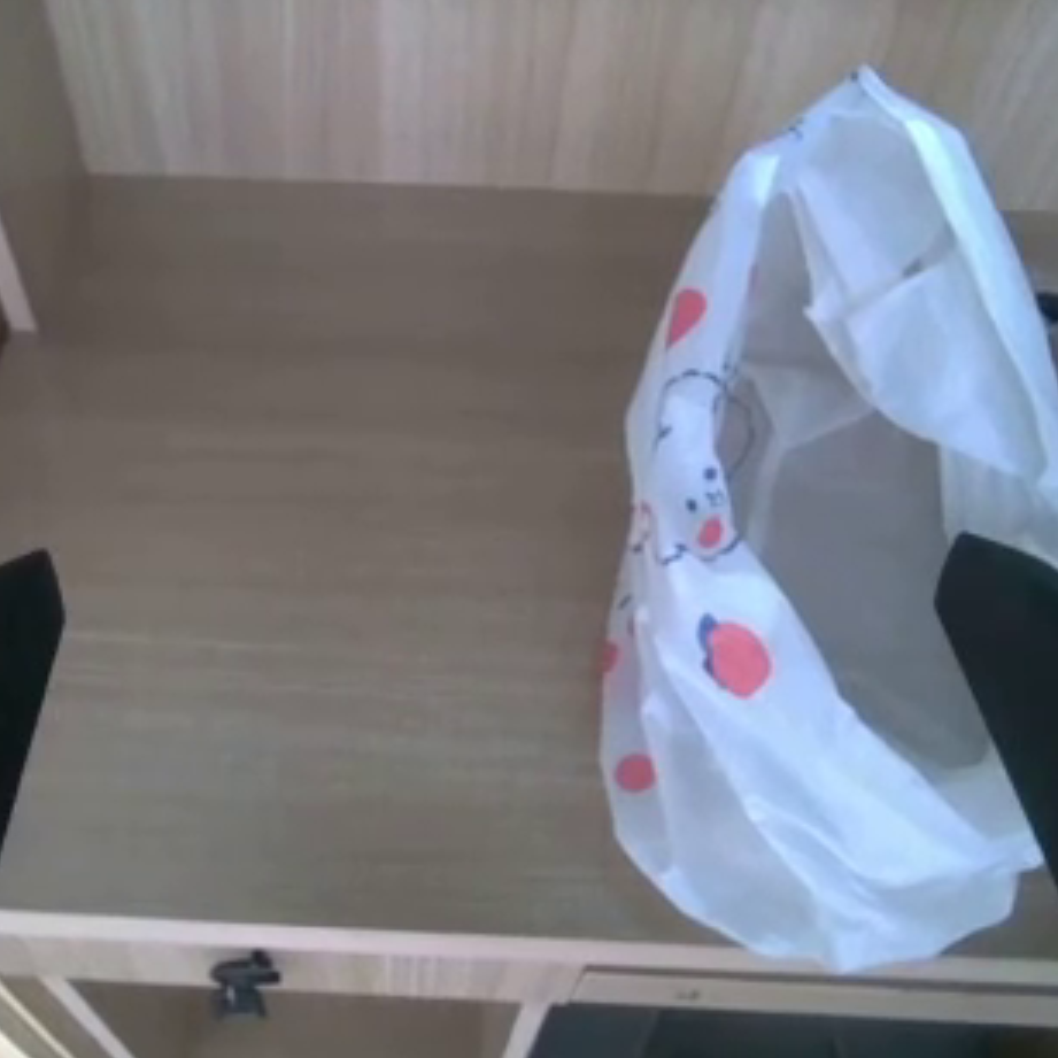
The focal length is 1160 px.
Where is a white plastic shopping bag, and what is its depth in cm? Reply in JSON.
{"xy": [846, 418], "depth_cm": 57.7}
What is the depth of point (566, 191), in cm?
71.0
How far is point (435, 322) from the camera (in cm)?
64.7
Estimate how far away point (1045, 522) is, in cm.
50.0
